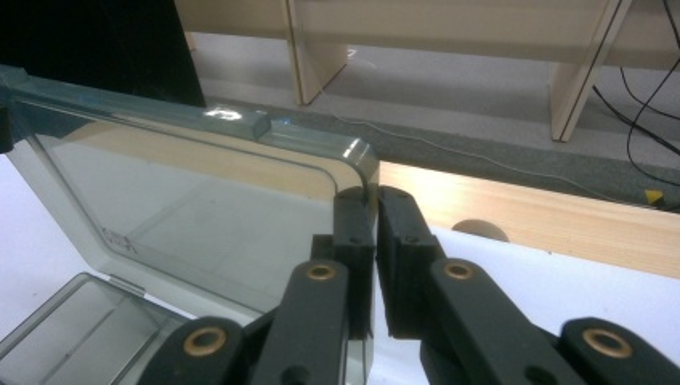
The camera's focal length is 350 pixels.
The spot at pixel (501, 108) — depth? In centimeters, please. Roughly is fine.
172
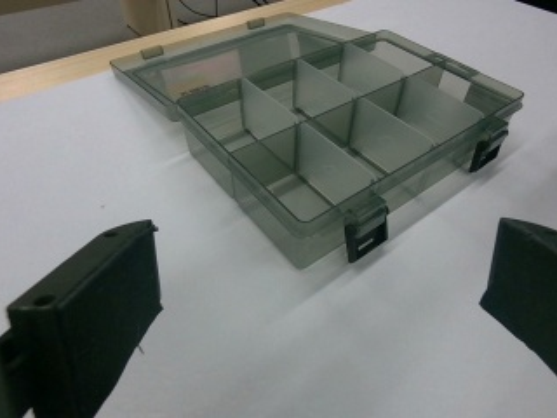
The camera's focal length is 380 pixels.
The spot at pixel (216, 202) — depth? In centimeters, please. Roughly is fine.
24
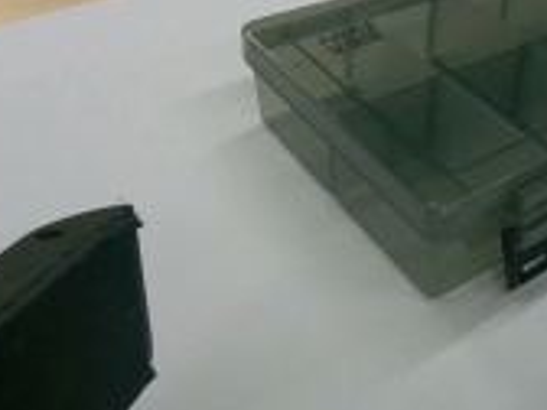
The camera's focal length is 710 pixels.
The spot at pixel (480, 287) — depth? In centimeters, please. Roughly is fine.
24
